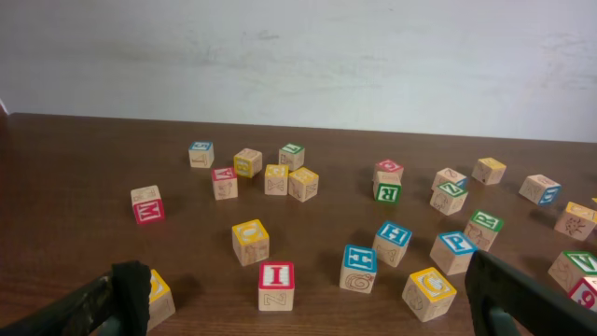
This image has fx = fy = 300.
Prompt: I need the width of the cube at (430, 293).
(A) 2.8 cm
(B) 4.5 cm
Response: B

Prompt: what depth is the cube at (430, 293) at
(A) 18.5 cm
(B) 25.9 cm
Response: B

